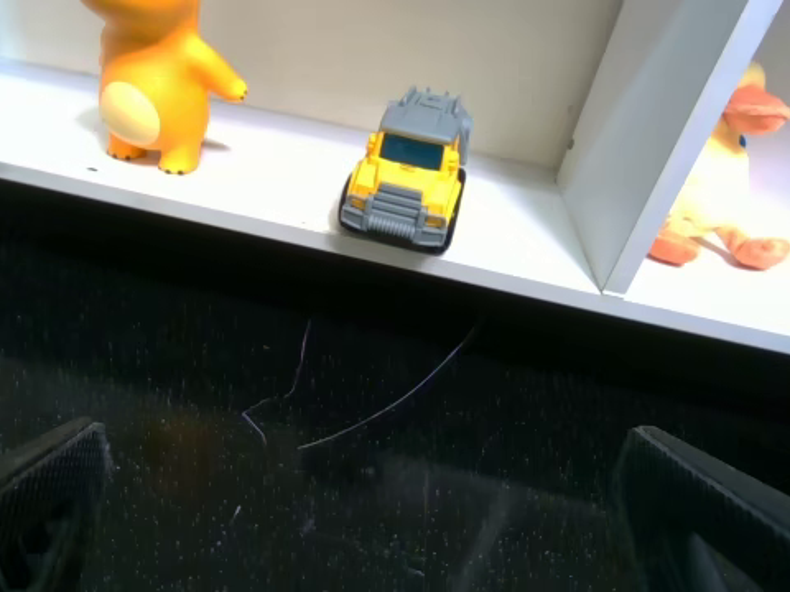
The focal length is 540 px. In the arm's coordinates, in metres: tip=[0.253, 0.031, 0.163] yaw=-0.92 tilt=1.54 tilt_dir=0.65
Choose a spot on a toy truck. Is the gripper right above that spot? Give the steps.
Toy truck: pixel (408, 165)
Spot straight below the gripper: below the image
Gap right in the image ≈ 0.024 m
Gap up in the image ≈ 0.205 m
Image right, in the arm's axes = (cos(yaw), sin(yaw)) = (cos(-0.92), sin(-0.92)) = (0.606, -0.796)
Image up, in the arm's axes = (-sin(yaw), cos(yaw)) = (0.796, 0.606)
Move = gap right × image right + gap up × image up = 0.024 × (0.606, -0.796) + 0.205 × (0.796, 0.606) = (0.178, 0.105) m
New position = tip + move = (0.253, 0.031) + (0.178, 0.105) = (0.431, 0.136) m
Length of the move = √(0.178² + 0.105²) = 0.207 m
Lined up (within 0.02 m)? 0.207 ≥ 0.02, so no
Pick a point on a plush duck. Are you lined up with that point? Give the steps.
Plush duck: pixel (738, 171)
Spot straight below the gripper: below the image
Gap right in the image ≈ 0.234 m
Gap up in the image ≈ 0.276 m
Image right, in the arm's axes = (cos(yaw), sin(yaw)) = (cos(-0.92), sin(-0.92)) = (0.606, -0.796)
Image up, in the arm's axes = (-sin(yaw), cos(yaw)) = (0.796, 0.606)
Move = gap right × image right + gap up × image up = 0.234 × (0.606, -0.796) + 0.276 × (0.796, 0.606) = (0.362, -0.019) m
New position = tip + move = (0.253, 0.031) + (0.362, -0.019) = (0.615, 0.012) m
Length of the move = √(0.362² + (-0.019)²) = 0.362 m
Lined up (within 0.02 m)? 0.362 ≥ 0.02, so no
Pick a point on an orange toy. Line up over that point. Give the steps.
Orange toy: pixel (153, 89)
Spot straight below the gripper: below the image
Gap right in the image ≈ -0.124 m
Gap up in the image ≈ 0.249 m
Image right, in the arm's axes = (cos(yaw), sin(yaw)) = (cos(-0.92), sin(-0.92)) = (0.606, -0.796)
Image up, in the arm's axes = (-sin(yaw), cos(yaw)) = (0.796, 0.606)
Move = gap right × image right + gap up × image up = -0.124 × (0.606, -0.796) + 0.249 × (0.796, 0.606) = (0.123, 0.250) m
New position = tip + move = (0.253, 0.031) + (0.123, 0.250) = (0.376, 0.281) m
Length of the move = √(0.123² + 0.250²) = 0.279 m
Lined up before moving (within 0.02 m)? 0.279 ≥ 0.02, so no
